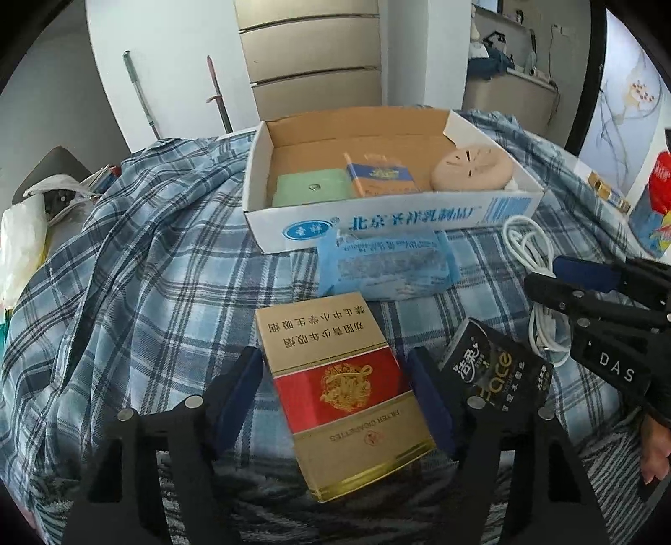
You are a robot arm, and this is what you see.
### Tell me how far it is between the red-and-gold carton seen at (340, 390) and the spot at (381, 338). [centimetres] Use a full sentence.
The distance from the red-and-gold carton seen at (340, 390) to the spot at (381, 338) is 3.2 cm.

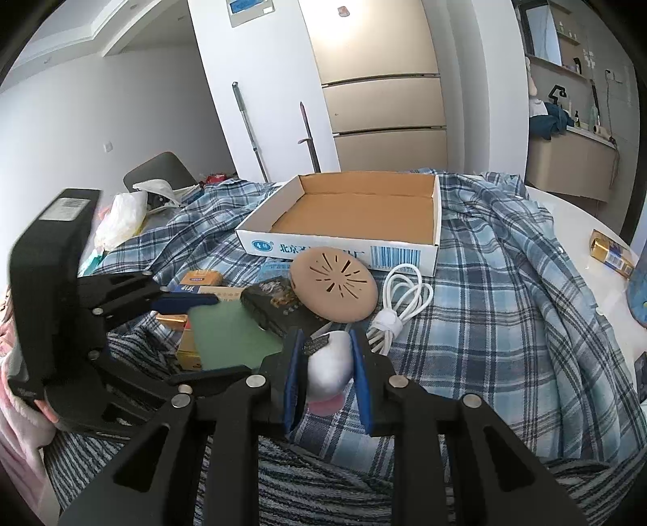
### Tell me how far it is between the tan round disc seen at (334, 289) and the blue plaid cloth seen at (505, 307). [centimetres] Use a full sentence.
The distance from the tan round disc seen at (334, 289) to the blue plaid cloth seen at (505, 307) is 16.1 cm.

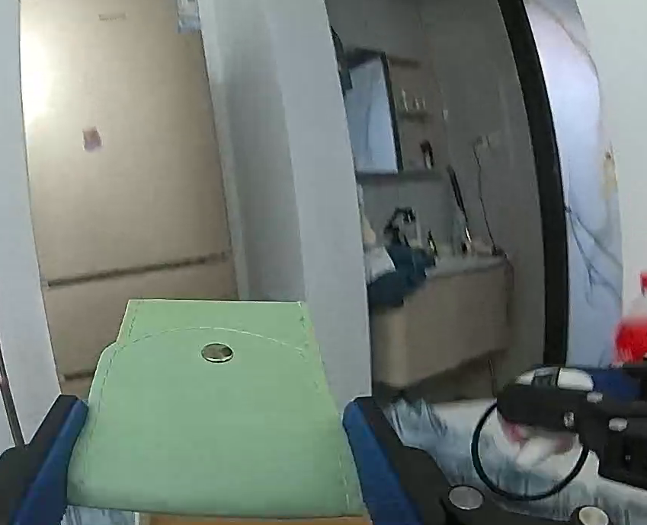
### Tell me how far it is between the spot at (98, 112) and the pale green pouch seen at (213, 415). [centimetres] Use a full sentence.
The distance from the spot at (98, 112) to the pale green pouch seen at (213, 415) is 117.6 cm.

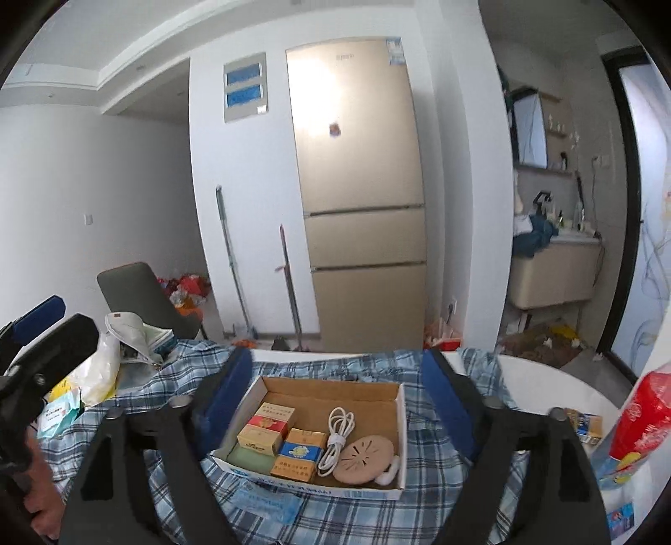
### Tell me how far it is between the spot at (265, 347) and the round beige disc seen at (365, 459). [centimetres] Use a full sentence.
The distance from the spot at (265, 347) to the round beige disc seen at (365, 459) is 170.8 cm.

